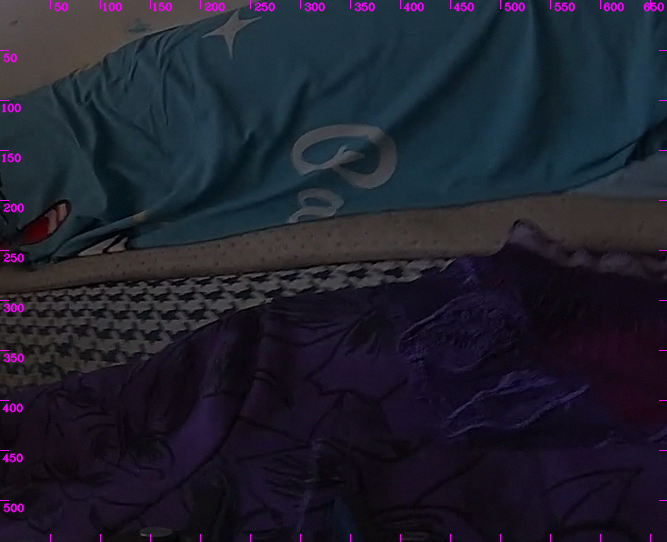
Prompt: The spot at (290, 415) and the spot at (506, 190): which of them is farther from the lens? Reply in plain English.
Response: It's the spot at (506, 190).

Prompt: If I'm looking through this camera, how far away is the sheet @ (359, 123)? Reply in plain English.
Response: Maybe 0.400 m.

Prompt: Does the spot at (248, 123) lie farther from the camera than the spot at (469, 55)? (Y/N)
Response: Y

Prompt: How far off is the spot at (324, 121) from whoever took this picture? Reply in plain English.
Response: Estimated at 0.408 m.

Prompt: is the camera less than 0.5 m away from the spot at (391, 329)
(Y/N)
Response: Y

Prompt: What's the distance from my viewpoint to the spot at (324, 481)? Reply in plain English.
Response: 0.234 m or so.

